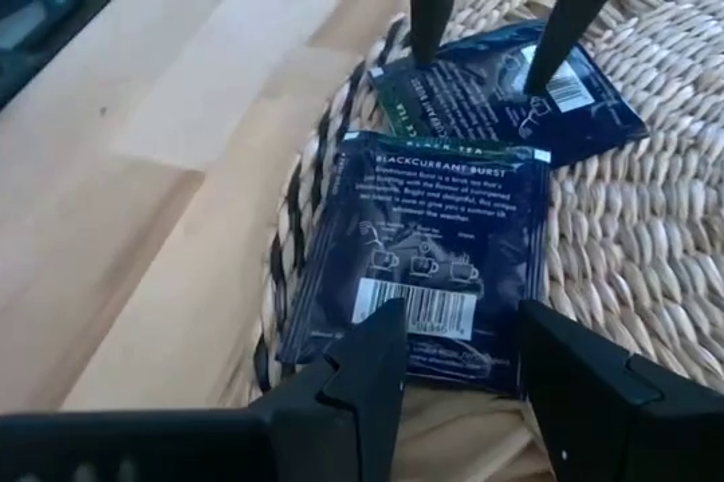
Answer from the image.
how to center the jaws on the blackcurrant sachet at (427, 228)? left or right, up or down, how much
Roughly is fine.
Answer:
1 cm left, then 2 cm up
